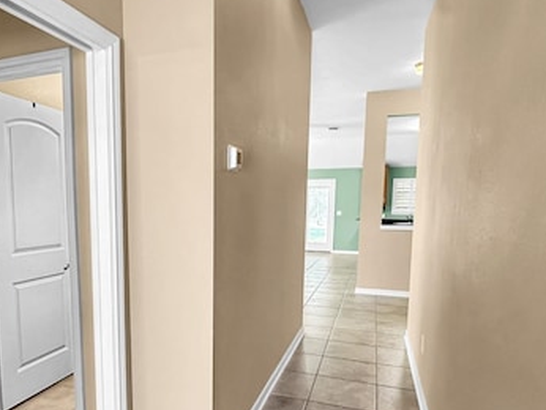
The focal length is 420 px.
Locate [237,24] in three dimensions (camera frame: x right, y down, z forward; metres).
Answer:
(-0.19, -0.83, 2.09)

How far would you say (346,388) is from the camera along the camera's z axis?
10.0 ft

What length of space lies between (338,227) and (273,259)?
9.78 m

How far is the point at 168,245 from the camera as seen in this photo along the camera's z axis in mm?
1843

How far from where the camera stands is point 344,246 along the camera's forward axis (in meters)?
12.5

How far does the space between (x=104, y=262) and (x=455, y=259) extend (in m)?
1.61

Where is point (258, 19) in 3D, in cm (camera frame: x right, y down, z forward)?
(-11, -98, 242)

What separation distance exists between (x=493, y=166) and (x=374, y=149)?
4.75 m

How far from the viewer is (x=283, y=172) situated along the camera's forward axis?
10.1 ft

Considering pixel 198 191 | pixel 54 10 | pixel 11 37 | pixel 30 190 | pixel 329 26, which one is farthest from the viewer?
pixel 329 26

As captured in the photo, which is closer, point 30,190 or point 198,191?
point 198,191

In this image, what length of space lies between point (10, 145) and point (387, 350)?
350 cm

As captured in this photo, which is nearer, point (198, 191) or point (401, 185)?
point (198, 191)

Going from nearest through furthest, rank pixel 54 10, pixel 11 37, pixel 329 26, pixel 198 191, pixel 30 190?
pixel 54 10 < pixel 198 191 < pixel 11 37 < pixel 30 190 < pixel 329 26

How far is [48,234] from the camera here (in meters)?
2.76

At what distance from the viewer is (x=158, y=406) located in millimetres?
1881

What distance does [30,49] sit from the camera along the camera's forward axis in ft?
7.08

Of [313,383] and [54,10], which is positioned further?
[313,383]

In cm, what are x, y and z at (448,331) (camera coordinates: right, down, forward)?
(83, 63, 211)

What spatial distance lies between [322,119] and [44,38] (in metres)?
5.92

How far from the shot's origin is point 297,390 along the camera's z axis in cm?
298

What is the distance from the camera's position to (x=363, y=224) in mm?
6380

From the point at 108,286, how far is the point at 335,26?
3.20m
